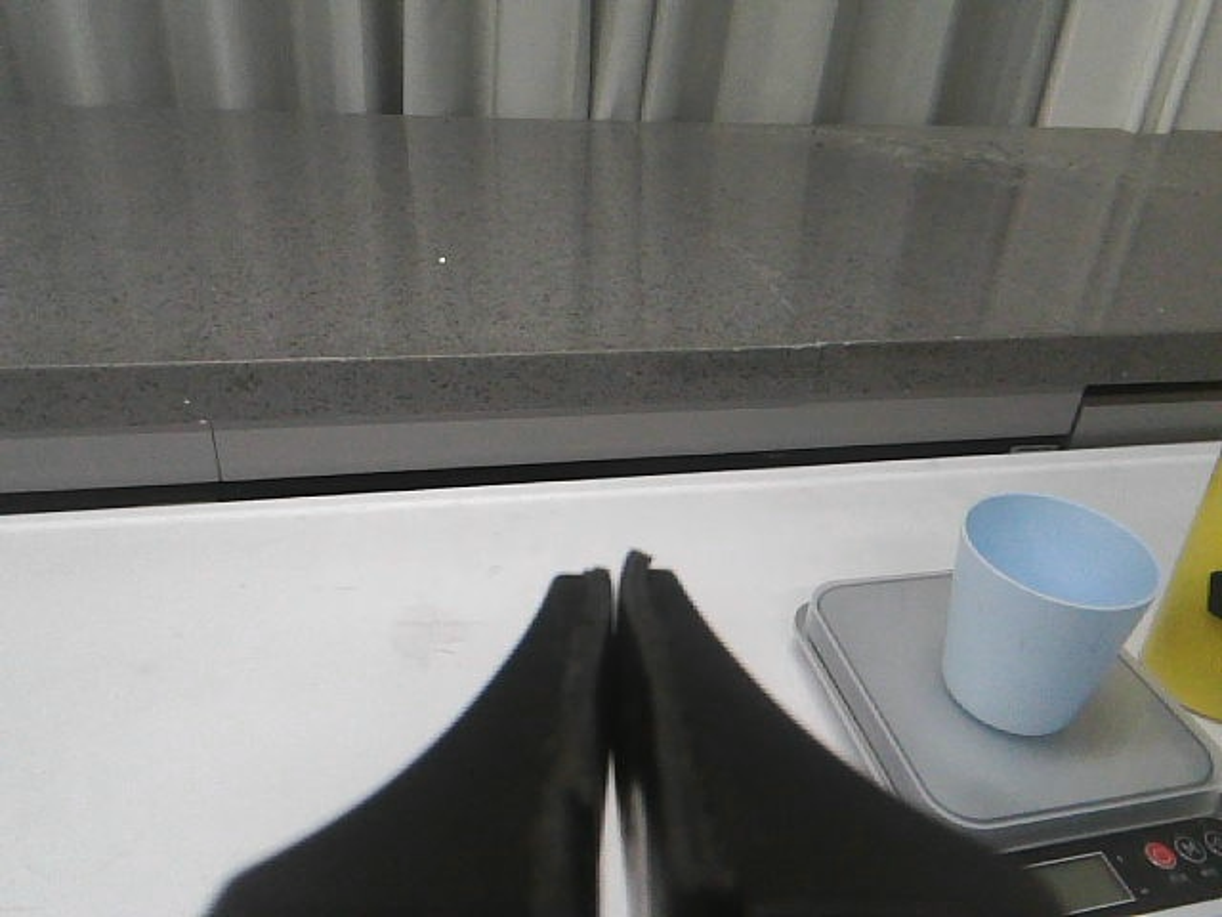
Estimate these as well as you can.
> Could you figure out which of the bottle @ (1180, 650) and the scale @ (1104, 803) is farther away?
Looks like the bottle.
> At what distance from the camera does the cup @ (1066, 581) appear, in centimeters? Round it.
It's about 40 cm away.
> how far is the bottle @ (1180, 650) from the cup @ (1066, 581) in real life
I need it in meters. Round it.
Approximately 0.12 m.
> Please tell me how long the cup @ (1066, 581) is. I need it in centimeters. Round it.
Maybe 10 cm.
